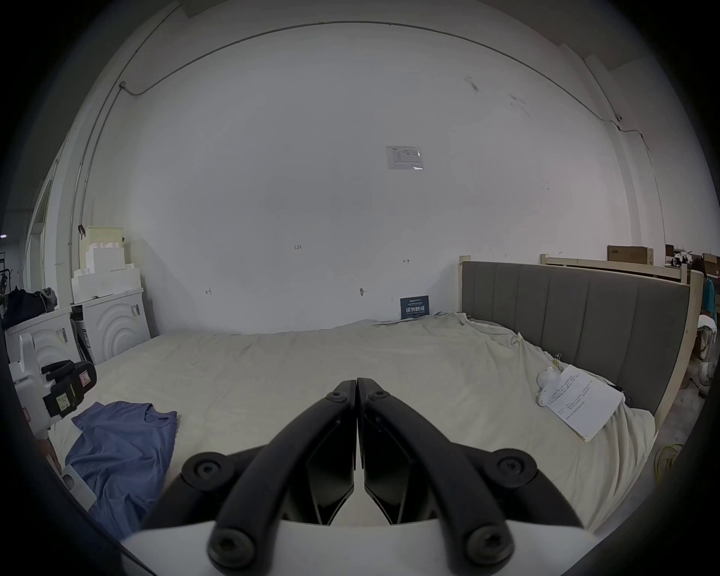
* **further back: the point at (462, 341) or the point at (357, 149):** The point at (357, 149)
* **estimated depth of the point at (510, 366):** 51.7 centimeters
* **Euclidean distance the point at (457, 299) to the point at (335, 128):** 133.5 centimeters
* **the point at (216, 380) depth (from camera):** 59.2 centimeters
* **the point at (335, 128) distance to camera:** 107.5 centimeters
